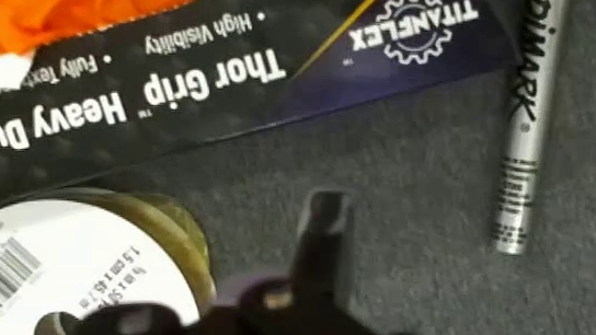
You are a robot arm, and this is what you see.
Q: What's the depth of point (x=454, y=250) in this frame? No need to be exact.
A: Approx. 29cm.
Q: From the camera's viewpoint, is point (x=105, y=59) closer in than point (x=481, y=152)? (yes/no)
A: Yes.
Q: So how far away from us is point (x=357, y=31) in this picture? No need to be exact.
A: Approx. 22cm.
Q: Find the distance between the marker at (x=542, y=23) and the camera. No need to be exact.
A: Approx. 26cm.
